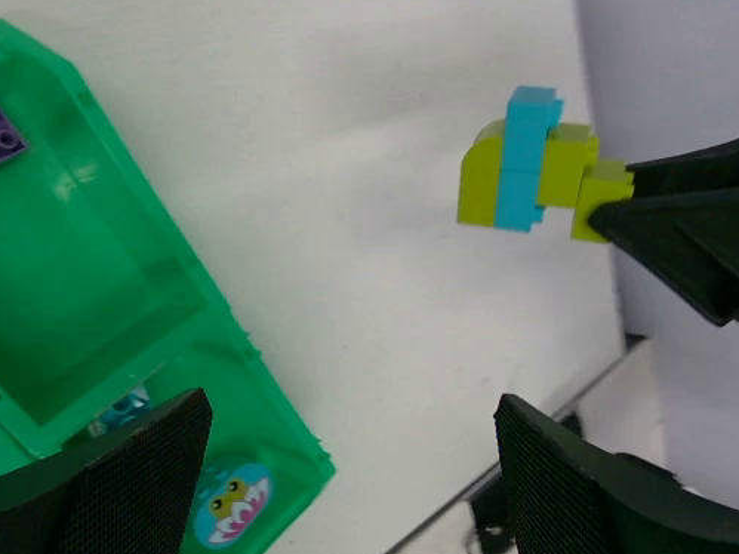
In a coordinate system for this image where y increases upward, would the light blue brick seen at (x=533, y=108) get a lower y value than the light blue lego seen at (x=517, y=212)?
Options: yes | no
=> no
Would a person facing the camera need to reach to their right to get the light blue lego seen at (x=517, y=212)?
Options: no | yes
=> no
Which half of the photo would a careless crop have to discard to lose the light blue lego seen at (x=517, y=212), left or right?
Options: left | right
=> right
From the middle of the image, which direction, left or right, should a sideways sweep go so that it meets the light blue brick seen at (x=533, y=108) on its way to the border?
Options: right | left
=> right
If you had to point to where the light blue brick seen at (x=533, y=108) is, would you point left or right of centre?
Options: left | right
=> right
